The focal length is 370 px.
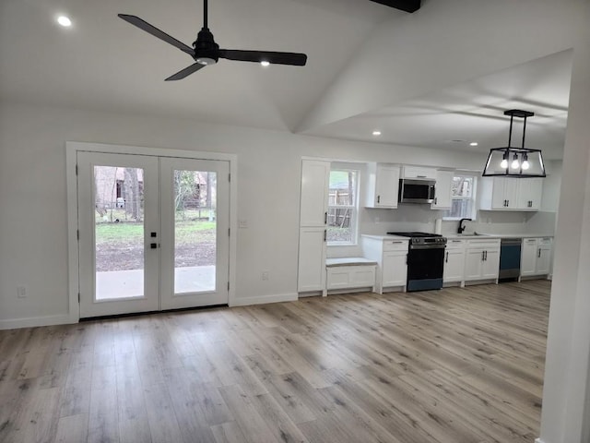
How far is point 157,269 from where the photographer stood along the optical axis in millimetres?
4684

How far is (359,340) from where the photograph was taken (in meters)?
4.04

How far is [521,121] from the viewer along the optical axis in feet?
13.3

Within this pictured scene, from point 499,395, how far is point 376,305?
8.07ft

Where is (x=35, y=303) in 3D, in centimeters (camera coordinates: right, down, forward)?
(-296, 93, 418)

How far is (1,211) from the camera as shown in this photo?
3957 mm

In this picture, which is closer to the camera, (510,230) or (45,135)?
(45,135)

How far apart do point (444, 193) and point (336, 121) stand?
136 inches

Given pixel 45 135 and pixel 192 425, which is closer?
pixel 192 425

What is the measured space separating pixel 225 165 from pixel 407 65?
2.66 m

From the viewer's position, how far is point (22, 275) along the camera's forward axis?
4.10m

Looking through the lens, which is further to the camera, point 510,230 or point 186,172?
point 510,230

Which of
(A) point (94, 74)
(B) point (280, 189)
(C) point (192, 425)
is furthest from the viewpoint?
(B) point (280, 189)

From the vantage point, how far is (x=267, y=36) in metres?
3.49

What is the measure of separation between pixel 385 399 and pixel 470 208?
5.71 m

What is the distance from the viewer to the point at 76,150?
4191mm

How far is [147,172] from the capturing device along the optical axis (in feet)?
14.9

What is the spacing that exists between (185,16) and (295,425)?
10.9 feet

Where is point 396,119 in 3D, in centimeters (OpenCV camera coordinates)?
(116, -116, 417)

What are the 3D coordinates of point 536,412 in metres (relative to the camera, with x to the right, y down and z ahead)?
(1.81, 1.42, 2.73)

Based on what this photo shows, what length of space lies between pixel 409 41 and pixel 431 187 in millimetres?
3841

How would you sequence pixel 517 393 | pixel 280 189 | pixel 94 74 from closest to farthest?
pixel 517 393 → pixel 94 74 → pixel 280 189

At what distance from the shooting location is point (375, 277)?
20.1 ft
